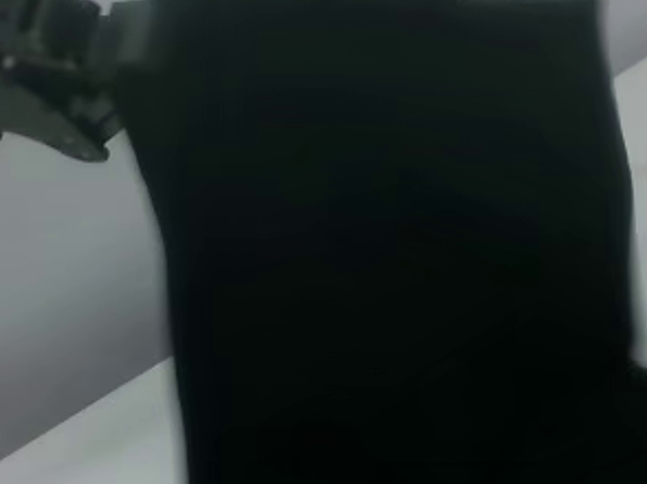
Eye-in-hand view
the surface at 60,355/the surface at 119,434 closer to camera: The surface at 119,434
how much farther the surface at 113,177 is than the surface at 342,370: 0.369 metres
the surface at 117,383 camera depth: 0.856 metres
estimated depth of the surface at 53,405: 0.843 metres
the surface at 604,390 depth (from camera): 0.516 metres
